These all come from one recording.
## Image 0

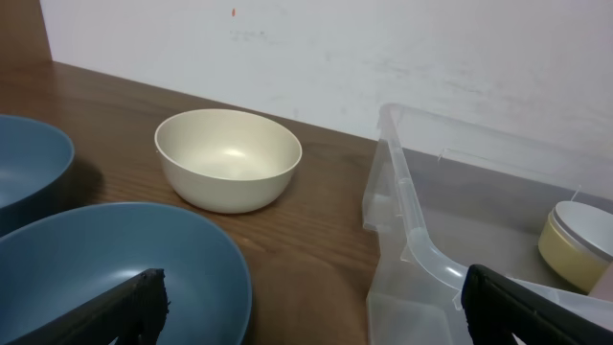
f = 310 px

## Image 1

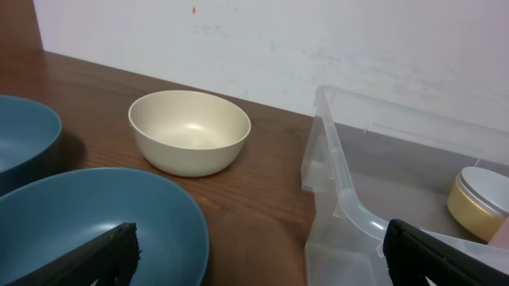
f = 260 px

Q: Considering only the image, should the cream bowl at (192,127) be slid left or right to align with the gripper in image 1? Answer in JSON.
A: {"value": "right"}
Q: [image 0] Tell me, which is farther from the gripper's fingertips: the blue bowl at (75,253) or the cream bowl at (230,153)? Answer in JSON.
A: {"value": "cream bowl"}
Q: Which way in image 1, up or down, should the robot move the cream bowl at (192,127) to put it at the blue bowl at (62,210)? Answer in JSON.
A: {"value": "down"}
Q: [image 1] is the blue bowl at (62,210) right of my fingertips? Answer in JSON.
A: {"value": false}
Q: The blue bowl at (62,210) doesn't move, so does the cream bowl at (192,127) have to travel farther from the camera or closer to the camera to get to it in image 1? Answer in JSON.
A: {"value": "closer"}
